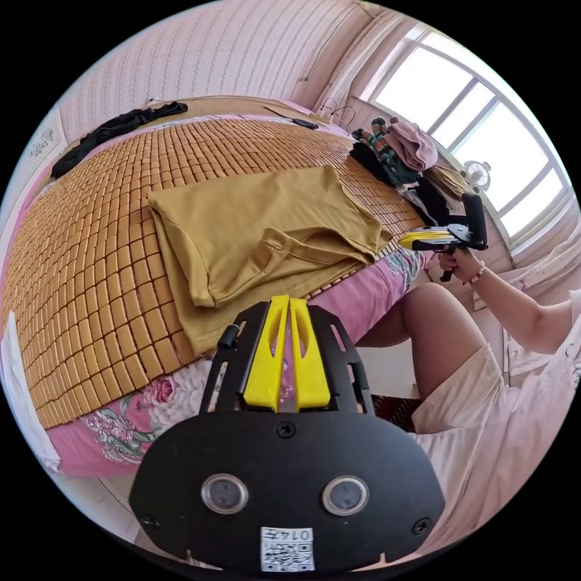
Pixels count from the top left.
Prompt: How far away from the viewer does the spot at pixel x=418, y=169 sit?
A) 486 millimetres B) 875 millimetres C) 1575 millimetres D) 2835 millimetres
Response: A) 486 millimetres

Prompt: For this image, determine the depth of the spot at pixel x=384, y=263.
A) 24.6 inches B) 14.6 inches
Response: B) 14.6 inches

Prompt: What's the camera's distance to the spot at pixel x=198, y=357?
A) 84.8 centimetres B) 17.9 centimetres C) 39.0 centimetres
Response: B) 17.9 centimetres

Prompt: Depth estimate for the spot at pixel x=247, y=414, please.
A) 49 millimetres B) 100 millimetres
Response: A) 49 millimetres

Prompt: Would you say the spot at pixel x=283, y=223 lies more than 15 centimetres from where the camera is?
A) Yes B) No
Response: A) Yes

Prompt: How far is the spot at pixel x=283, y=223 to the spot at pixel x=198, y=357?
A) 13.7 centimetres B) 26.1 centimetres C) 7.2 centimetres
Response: B) 26.1 centimetres

